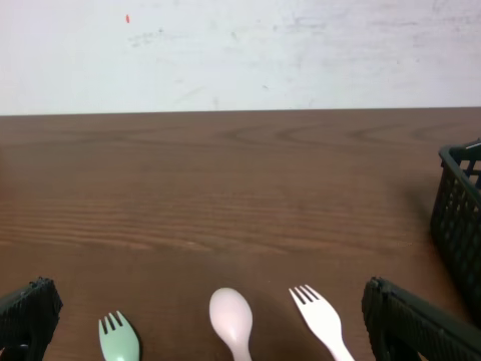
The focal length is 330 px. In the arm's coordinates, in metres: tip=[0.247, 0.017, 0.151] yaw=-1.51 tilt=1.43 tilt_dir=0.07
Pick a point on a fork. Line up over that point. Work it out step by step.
Fork: at (321, 317)
Where the gripper would land: below the picture
Offset right in the picture ≈ 0.083 m
Offset up in the picture ≈ 0.091 m
Picture right, in the arm's axes = (cos(yaw), sin(yaw)) = (cos(-1.51), sin(-1.51)) = (0.061, -0.998)
Picture up, in the arm's axes = (-sin(yaw), cos(yaw)) = (0.998, 0.061)
Move = offset right * picture right + offset up * picture up = 0.083 * (0.061, -0.998) + 0.091 * (0.998, 0.061) = (0.096, -0.077) m
New position = tip + move = (0.247, 0.017) + (0.096, -0.077) = (0.343, -0.060) m
Distance to move = sqrt(0.096^2 + (-0.077)^2) = 0.123 m
Already lined up (within 0.02 m)? 0.123 >= 0.02, so no
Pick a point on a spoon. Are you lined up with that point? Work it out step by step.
Spoon: at (229, 310)
Where the gripper would land: below the picture
Offset right in the picture ≈ 0.012 m
Offset up in the picture ≈ 0.098 m
Picture right, in the arm's axes = (cos(yaw), sin(yaw)) = (cos(-1.51), sin(-1.51)) = (0.061, -0.998)
Picture up, in the arm's axes = (-sin(yaw), cos(yaw)) = (0.998, 0.061)
Move = offset right * picture right + offset up * picture up = 0.012 * (0.061, -0.998) + 0.098 * (0.998, 0.061) = (0.099, -0.006) m
New position = tip + move = (0.247, 0.017) + (0.099, -0.006) = (0.346, 0.011) m
Distance to move = sqrt(0.099^2 + (-0.006)^2) = 0.099 m
Lined up (within 0.02 m)? 0.099 >= 0.02, so no
